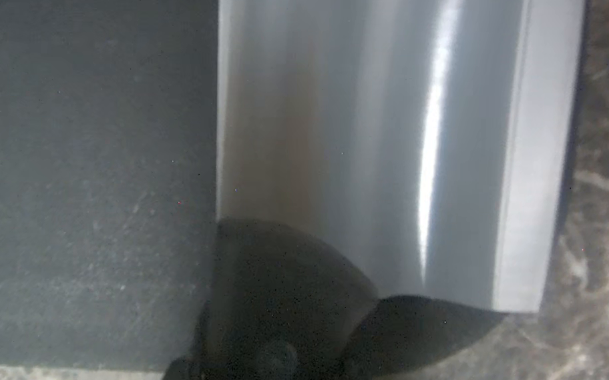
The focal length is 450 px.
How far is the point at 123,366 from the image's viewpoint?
0.107 meters

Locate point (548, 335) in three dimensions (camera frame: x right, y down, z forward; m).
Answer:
(0.054, 0.029, 0.113)

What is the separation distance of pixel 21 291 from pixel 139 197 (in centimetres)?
3.5

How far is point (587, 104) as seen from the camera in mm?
100

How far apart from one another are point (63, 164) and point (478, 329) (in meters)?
0.097

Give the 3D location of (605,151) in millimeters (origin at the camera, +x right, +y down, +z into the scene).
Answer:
(63, -9, 103)

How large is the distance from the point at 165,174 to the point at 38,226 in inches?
1.19

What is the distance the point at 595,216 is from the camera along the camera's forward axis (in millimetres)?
106

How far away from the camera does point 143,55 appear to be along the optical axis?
0.283 ft

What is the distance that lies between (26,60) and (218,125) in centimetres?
4.2

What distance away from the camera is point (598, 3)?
9.4cm

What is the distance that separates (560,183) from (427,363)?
0.047 meters

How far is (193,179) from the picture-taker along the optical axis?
0.311 ft

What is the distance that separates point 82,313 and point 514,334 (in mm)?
97

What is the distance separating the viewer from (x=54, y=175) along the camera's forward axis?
9.1 cm

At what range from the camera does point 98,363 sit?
0.106 meters

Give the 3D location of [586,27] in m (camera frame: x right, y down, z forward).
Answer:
(0.056, -0.031, 0.093)

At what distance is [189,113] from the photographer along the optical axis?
0.091 metres
